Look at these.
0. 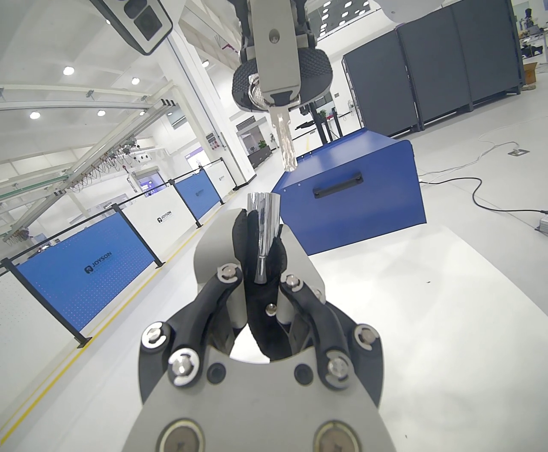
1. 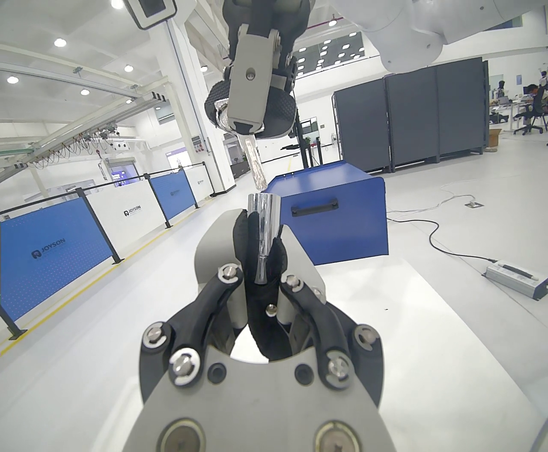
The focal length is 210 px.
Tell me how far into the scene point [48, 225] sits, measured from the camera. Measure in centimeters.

229.2 cm

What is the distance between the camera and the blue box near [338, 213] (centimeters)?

63.0 cm

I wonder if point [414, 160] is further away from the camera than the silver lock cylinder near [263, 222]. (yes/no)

yes

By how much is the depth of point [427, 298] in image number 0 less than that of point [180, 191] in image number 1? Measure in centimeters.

470.4 cm

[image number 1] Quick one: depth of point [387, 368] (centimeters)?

30.6 cm

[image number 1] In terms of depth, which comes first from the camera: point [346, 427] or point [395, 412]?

point [346, 427]

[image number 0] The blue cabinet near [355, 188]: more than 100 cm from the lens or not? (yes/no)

no

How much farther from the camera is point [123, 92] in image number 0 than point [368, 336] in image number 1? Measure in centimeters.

474.5 cm

